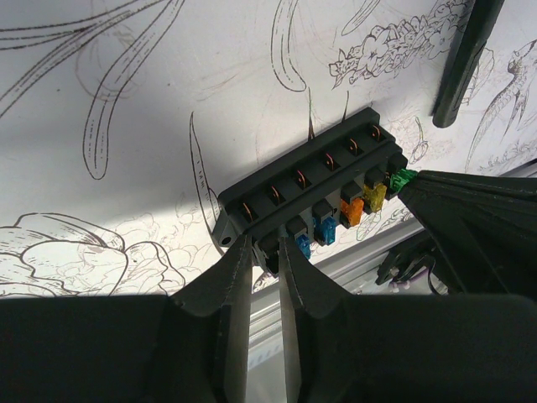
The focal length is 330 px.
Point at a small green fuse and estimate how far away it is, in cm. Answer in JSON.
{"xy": [404, 176], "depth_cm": 16.7}
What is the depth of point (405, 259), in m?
0.395
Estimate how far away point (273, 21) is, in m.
0.111
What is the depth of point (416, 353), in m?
0.031
